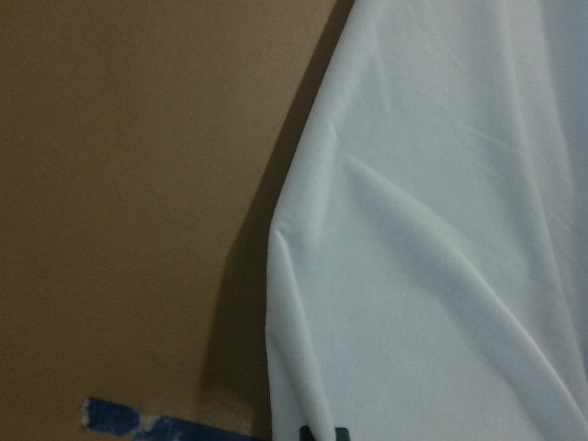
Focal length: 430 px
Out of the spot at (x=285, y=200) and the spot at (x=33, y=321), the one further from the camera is the spot at (x=285, y=200).
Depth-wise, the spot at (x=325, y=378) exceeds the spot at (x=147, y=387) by 32 mm.
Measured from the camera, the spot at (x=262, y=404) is 172 mm away.
